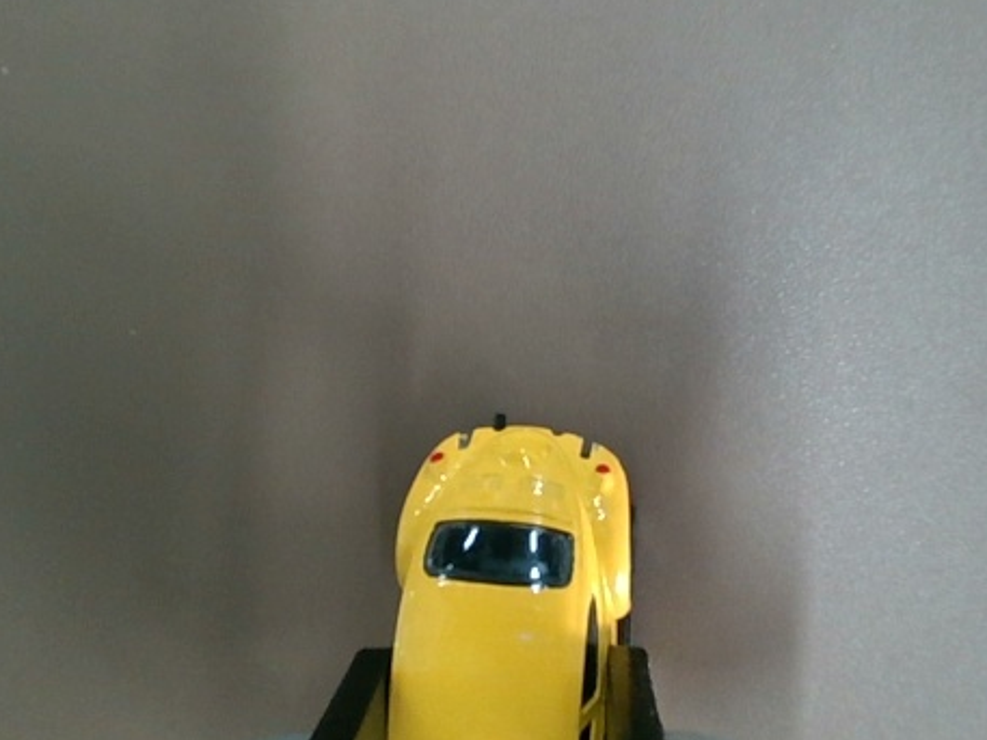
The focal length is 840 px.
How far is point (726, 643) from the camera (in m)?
0.17
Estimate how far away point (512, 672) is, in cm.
13.9
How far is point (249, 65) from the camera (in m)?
0.18
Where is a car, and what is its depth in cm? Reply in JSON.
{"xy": [512, 536], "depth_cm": 14.4}
